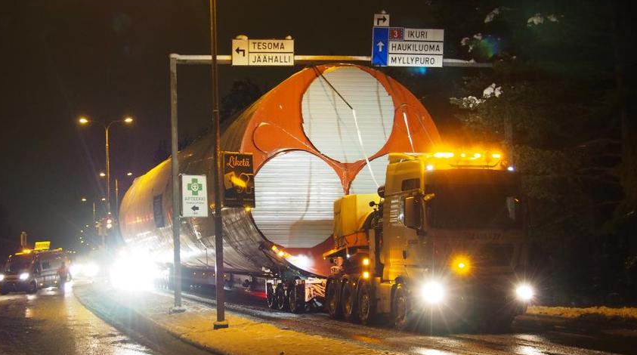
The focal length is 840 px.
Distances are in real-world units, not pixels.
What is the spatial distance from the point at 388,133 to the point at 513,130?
7.51m

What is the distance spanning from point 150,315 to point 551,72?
41.3ft

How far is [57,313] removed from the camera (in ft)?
75.8

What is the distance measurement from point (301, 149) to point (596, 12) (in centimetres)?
917

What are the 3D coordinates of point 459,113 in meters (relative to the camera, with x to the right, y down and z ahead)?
(5.30, -2.41, 32.01)

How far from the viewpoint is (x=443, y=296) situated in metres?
15.1

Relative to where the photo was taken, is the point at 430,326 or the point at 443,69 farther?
the point at 443,69

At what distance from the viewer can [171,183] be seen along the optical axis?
26.6 meters

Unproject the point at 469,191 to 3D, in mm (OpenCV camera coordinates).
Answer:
(2748, 254, 15438)

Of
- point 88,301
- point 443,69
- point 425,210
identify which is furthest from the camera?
point 443,69

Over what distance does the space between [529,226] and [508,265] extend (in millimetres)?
848

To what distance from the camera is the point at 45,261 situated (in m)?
43.4

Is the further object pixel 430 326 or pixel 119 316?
pixel 119 316

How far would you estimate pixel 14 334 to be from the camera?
17.2m

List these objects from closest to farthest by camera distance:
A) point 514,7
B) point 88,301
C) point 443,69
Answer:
point 514,7
point 88,301
point 443,69

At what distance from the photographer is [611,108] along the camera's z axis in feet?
75.4

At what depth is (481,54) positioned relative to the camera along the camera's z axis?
27411 mm

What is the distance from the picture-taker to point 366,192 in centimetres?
1966

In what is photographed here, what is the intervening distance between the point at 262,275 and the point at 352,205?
463cm

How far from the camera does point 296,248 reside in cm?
1964

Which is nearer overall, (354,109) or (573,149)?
(354,109)

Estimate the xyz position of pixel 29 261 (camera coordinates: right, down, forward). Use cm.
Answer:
(-1432, 418, 4160)

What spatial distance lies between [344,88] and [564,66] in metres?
7.21
